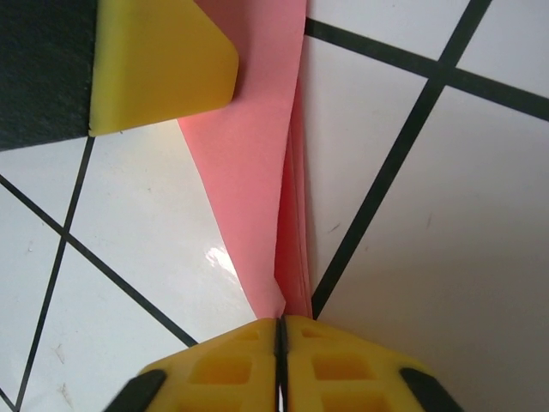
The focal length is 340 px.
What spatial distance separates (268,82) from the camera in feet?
0.291

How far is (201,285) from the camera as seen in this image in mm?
107

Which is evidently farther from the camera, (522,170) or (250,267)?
(250,267)

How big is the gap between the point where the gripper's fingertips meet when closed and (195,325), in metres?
0.033

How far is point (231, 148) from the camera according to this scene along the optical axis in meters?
0.096

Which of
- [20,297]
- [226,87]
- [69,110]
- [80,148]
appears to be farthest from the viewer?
[20,297]

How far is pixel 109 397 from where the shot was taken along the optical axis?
131 mm

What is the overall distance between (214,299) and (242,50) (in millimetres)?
73

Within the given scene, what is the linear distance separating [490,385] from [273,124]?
0.261 feet

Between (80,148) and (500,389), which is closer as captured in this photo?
(500,389)

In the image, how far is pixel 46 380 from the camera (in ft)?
0.490

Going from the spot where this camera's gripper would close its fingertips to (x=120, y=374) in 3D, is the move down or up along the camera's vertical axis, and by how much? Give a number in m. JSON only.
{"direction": "down", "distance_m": 0.028}

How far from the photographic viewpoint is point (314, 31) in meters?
0.085

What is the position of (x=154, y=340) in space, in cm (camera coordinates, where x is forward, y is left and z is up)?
(11.8, 4.2, -4.6)

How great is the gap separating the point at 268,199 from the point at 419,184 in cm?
3.8

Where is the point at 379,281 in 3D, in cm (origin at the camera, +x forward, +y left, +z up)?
(8.3, -2.6, -1.8)

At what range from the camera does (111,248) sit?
12.4 cm

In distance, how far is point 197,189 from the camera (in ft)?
0.345

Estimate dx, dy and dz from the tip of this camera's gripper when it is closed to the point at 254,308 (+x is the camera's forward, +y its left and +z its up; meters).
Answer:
(0.005, 0.008, 0.006)

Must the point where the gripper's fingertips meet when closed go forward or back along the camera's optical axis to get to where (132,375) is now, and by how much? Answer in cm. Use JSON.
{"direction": "forward", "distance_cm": 3.2}

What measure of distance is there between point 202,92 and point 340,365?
0.068 meters

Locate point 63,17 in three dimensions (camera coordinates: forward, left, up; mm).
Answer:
(55, 35, 32)

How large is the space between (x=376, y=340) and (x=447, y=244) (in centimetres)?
3.0

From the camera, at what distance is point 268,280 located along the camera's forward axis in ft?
0.310

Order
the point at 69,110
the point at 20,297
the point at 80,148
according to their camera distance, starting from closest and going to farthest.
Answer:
the point at 69,110 < the point at 80,148 < the point at 20,297

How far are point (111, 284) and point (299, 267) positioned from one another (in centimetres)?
7.8

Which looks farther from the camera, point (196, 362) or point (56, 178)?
point (56, 178)
